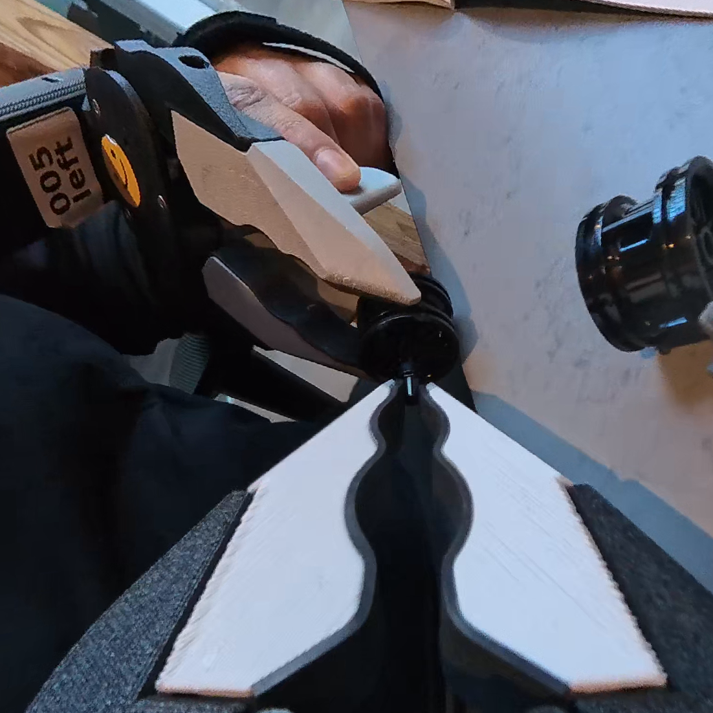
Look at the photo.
- the point at column 420, row 99 distance from viewpoint: 22.9 centimeters
- the point at column 514, row 221 distance from lens: 16.1 centimeters
- the point at column 419, row 489 range from camera: 22.8 centimeters
